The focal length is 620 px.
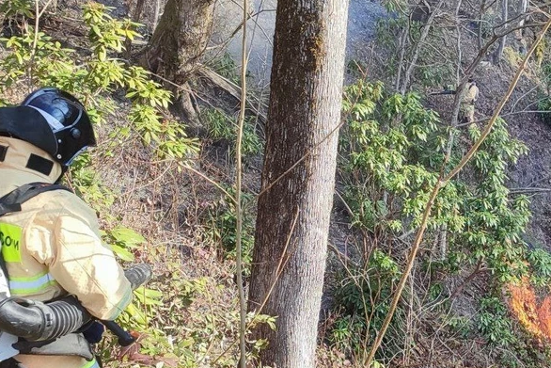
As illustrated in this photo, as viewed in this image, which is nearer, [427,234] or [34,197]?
[34,197]

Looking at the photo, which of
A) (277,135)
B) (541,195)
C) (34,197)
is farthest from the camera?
(541,195)

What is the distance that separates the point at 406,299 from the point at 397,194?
4.17 ft

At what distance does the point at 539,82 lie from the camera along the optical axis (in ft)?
45.3

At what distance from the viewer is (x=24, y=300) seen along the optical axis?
222 centimetres

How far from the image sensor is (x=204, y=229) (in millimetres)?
7133

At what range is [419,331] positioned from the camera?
7.71m

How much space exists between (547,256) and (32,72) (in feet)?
26.1

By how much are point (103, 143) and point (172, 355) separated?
3.74 m

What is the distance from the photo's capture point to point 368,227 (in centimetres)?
795

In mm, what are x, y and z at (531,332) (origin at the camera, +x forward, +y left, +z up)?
(10406, -4340, -2515)

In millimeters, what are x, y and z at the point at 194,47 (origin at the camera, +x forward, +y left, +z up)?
(7737, 999, 1680)

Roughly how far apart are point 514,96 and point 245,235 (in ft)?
28.0

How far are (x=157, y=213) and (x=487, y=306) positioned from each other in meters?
5.49

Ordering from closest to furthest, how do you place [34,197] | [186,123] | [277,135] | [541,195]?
[34,197] → [277,135] → [186,123] → [541,195]

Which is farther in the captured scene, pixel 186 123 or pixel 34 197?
pixel 186 123

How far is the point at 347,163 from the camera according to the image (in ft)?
27.9

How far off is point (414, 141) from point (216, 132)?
2.76 m

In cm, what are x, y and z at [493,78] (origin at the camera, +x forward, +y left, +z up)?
(1429, -504, 244)

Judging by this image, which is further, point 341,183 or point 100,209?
point 341,183

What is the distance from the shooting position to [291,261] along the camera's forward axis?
155 inches

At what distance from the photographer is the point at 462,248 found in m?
8.51

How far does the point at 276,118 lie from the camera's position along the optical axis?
3.92m
